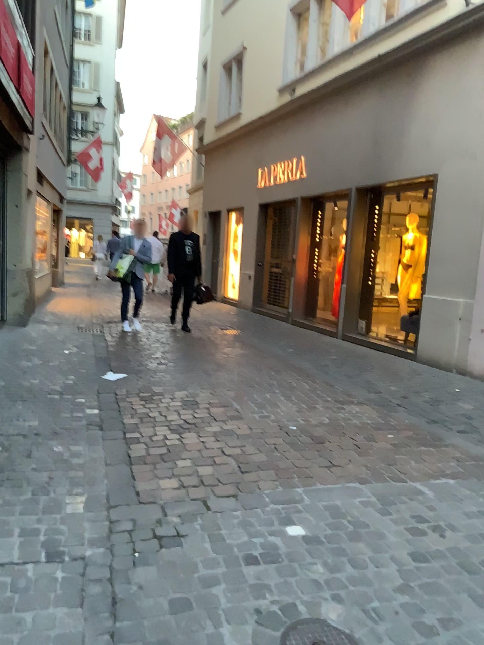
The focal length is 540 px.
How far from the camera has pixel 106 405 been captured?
170 inches

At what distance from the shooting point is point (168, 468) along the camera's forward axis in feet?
10.2

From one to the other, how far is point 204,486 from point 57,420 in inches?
58.8

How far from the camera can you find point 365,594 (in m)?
2.01

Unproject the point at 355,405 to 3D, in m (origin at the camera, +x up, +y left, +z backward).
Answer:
(-0.78, -0.99, -4.64)

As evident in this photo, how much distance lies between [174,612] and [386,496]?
1.43 m

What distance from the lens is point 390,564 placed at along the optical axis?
222 centimetres

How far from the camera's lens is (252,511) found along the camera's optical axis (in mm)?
2619

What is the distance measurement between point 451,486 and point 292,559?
4.27ft

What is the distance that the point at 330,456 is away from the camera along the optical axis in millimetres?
3412

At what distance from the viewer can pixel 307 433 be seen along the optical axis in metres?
3.83

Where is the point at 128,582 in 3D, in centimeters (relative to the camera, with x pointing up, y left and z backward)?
(-101, 43, -204)

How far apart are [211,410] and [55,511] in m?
1.89

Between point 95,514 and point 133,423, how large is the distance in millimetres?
1398

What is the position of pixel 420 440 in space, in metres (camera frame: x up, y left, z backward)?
(-0.89, -1.28, -3.83)

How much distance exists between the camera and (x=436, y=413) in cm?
456

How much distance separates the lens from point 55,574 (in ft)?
6.71
